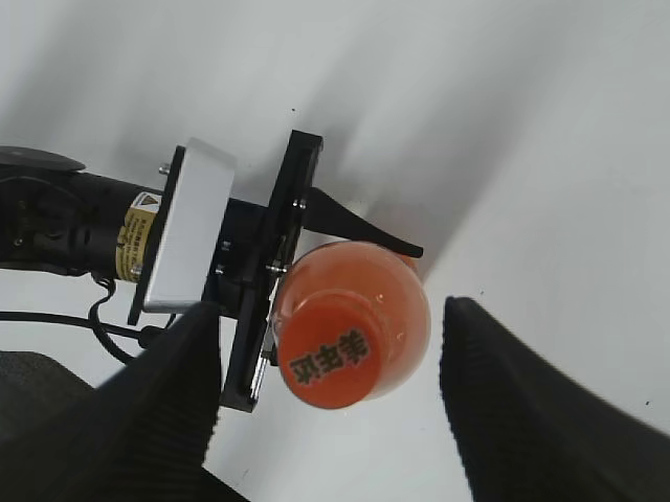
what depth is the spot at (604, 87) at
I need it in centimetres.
34.5 centimetres
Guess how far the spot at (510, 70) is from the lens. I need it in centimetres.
35.5 centimetres
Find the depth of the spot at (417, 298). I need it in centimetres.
18.6 centimetres
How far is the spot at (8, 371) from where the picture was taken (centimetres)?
126.8 centimetres
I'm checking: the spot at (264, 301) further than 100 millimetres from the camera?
yes
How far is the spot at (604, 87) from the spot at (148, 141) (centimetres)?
32.8 centimetres
